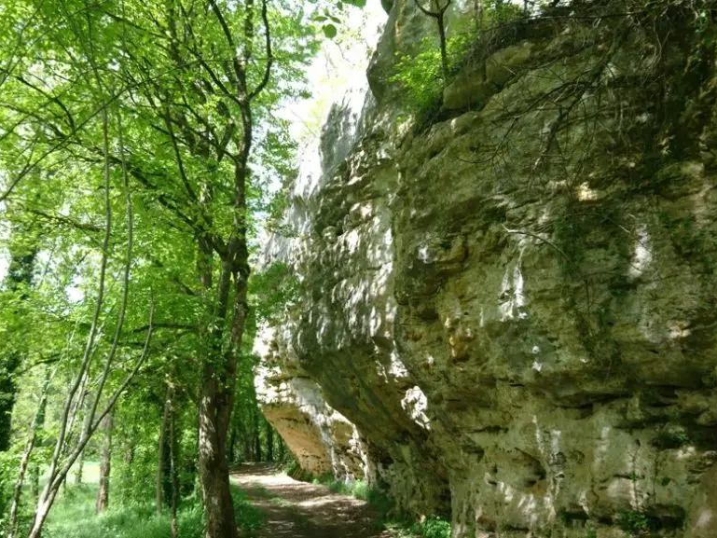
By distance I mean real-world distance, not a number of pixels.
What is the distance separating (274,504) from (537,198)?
1127 centimetres

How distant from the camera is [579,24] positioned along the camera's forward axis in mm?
5872

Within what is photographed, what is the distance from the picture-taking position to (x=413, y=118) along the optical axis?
8290 mm

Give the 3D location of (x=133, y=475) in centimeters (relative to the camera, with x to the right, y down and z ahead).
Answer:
(-565, 519, 1279)

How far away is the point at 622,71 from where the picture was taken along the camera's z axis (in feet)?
17.7

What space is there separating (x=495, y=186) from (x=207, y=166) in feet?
15.3

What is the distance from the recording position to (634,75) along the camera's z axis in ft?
17.4

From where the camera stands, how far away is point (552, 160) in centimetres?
572

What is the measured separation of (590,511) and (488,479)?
166cm

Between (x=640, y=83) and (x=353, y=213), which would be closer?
(x=640, y=83)

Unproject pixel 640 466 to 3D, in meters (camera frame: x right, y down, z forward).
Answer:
(2.57, 1.81, 5.00)

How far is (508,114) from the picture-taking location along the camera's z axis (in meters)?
6.00

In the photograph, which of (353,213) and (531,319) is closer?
(531,319)

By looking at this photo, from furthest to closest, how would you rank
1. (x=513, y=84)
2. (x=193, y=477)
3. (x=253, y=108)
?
(x=193, y=477) > (x=253, y=108) > (x=513, y=84)

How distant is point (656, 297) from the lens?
4897mm

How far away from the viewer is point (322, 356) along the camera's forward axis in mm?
10723

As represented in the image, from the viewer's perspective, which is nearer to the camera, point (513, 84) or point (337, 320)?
point (513, 84)

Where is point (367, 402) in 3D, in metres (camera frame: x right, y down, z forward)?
(0.17, 2.69, 10.62)

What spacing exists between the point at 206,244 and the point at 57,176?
2.58m

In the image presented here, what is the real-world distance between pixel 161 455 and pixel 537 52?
821cm

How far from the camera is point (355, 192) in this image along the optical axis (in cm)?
1053

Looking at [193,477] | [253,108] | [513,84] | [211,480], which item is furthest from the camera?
[193,477]

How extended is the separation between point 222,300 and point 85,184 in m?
3.04
